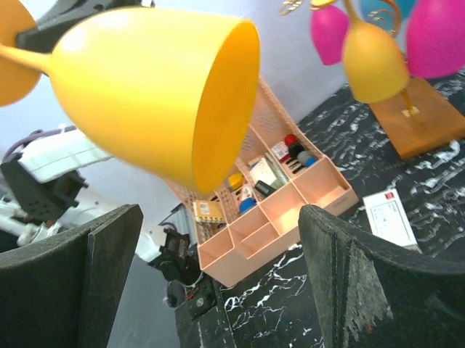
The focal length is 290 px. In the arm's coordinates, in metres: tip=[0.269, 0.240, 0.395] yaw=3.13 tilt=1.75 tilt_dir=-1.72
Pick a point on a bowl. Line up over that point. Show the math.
Bowl: pixel (156, 90)
Spot straight below the gripper: (217, 208)
Error right in the picture: about 0.019 m (as if seen from straight overhead; perspective puts the point's pixel left of the landing spot)
Error up in the picture: about -0.001 m
Picture right, in the arm's axes = (cos(yaw), sin(yaw)) = (cos(3.13), sin(3.13)) = (-1.000, 0.012)
Picture up, in the arm's axes = (-sin(yaw), cos(yaw)) = (-0.012, -1.000)
Move = error right * picture right + error up * picture up = 0.019 * (-1.000, 0.012) + (-0.001) * (-0.012, -1.000) = (-0.019, 0.001) m
Target = tip + move = (0.269, 0.240) + (-0.019, 0.001) = (0.250, 0.241) m
Distance to move = sqrt((-0.019)^2 + 0.001^2) = 0.019 m
Lined up before moving (within 0.02 m)? 0.019 < 0.02, so yes
